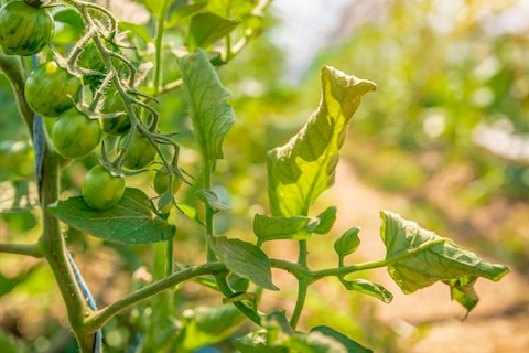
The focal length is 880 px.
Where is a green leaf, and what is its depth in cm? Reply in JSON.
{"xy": [314, 147], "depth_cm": 53.3}
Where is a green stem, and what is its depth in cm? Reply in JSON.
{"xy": [151, 292], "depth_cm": 50.0}
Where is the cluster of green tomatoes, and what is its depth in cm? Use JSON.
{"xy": [65, 111], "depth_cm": 48.4}
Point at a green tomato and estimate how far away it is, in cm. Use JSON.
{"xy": [23, 28], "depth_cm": 47.8}
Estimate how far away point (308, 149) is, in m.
0.534
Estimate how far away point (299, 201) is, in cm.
55.2
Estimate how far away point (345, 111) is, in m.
0.515
